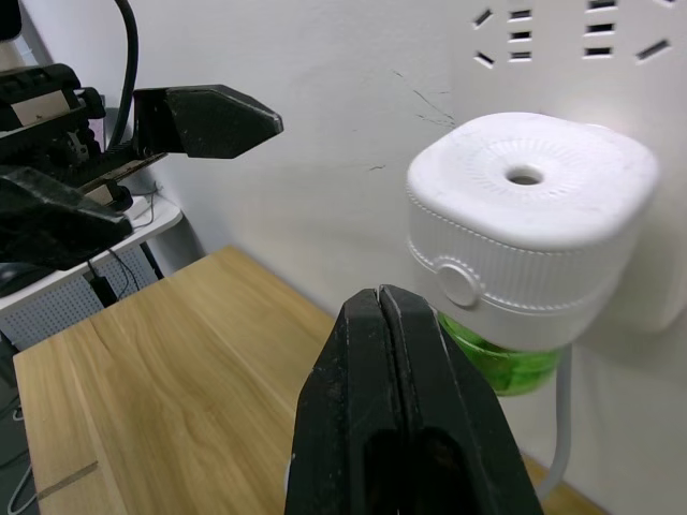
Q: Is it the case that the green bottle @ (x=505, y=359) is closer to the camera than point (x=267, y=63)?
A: Yes
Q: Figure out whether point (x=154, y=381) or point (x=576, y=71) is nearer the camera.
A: Point (x=576, y=71)
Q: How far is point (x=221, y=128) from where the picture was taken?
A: 6.4 in
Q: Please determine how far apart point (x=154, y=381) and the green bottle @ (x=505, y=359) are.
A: 15.6 in
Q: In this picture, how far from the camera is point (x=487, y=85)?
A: 5.8 in
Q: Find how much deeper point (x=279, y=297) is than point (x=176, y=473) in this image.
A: 6.6 in
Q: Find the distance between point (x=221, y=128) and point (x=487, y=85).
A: 4.0 in
